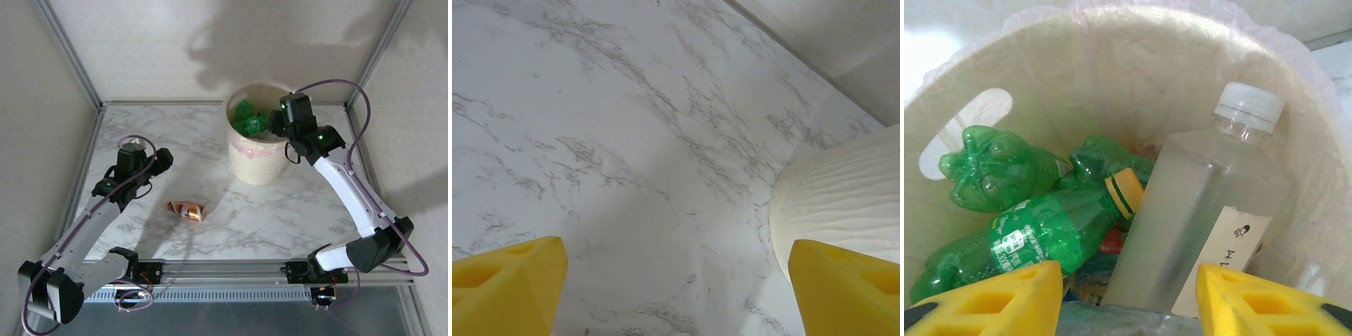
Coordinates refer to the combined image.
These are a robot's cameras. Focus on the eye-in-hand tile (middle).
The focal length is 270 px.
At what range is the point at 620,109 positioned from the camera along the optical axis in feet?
1.00

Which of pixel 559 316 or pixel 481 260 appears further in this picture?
pixel 559 316

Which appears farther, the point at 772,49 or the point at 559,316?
the point at 772,49

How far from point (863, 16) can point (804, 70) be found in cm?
11.8

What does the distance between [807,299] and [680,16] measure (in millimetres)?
401

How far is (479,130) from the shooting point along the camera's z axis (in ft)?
0.77

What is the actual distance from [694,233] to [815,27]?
445 millimetres

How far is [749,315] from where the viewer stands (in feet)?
1.07

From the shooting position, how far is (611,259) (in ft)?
0.86

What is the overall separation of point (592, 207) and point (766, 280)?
242mm

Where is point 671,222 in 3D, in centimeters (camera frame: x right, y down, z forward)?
(-0.4, 6.2, 30.4)

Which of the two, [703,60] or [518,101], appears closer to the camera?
[518,101]

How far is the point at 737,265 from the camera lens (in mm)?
335

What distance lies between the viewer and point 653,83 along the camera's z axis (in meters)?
0.34

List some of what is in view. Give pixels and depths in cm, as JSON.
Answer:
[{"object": "bin", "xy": [844, 203], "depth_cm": 29.4}]

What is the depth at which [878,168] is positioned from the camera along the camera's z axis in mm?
276

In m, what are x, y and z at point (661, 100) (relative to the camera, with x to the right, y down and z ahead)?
(-0.016, -0.082, 0.337)

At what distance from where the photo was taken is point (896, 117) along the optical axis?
66.2cm
